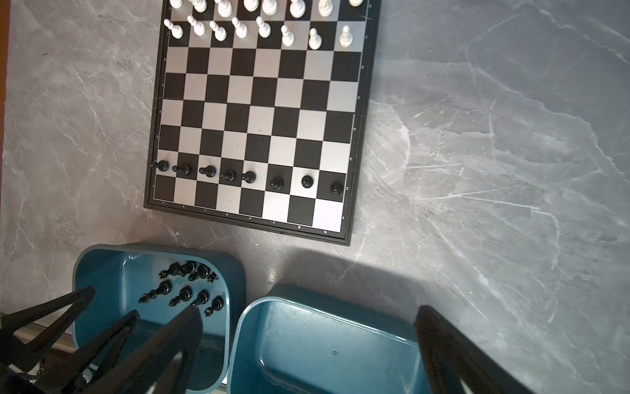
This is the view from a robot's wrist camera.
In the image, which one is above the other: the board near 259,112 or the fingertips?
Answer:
The board near 259,112 appears above the fingertips in the image.
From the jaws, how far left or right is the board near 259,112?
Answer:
For the board near 259,112: 6.3 centimetres to the left.
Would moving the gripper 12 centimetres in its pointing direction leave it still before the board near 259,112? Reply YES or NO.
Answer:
YES.
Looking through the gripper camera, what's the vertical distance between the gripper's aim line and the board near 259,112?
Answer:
Around 4.0 centimetres up, I think.
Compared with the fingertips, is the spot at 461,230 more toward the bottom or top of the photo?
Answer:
The spot at 461,230 is closer to the top edge than the fingertips.
